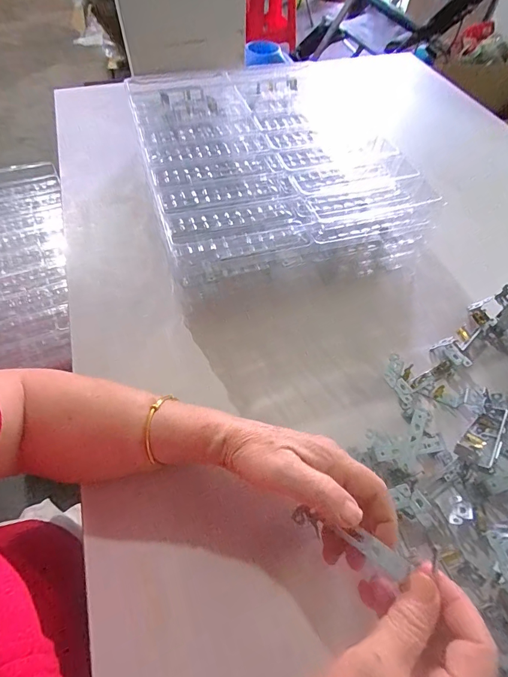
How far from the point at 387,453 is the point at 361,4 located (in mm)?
2800

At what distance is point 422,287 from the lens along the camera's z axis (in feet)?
1.72

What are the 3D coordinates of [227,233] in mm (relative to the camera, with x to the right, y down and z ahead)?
(-32, -129, 447)

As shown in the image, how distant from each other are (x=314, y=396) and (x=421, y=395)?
12.4 centimetres

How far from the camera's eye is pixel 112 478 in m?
0.34

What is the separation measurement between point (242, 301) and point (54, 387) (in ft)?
0.76

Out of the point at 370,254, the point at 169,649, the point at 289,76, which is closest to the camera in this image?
the point at 169,649

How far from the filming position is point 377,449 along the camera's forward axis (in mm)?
360

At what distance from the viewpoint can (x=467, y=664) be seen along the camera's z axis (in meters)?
0.20

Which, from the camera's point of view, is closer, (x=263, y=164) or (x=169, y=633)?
(x=169, y=633)

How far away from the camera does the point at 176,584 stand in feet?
1.04

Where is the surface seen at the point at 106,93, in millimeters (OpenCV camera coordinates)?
(-338, -561, 831)

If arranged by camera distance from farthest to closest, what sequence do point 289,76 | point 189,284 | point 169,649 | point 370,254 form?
point 289,76
point 370,254
point 189,284
point 169,649

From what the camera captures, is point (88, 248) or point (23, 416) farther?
point (88, 248)

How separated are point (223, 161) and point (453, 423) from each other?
1.513 feet

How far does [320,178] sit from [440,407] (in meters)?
0.34

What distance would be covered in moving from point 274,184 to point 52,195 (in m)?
0.56

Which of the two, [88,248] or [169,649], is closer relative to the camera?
[169,649]

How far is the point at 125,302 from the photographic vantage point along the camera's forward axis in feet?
1.61

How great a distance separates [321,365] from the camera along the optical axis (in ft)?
1.44

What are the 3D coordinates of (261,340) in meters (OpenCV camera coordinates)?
(0.009, 0.003, 0.448)

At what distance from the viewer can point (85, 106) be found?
80.8cm

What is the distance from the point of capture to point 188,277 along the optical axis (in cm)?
43.6
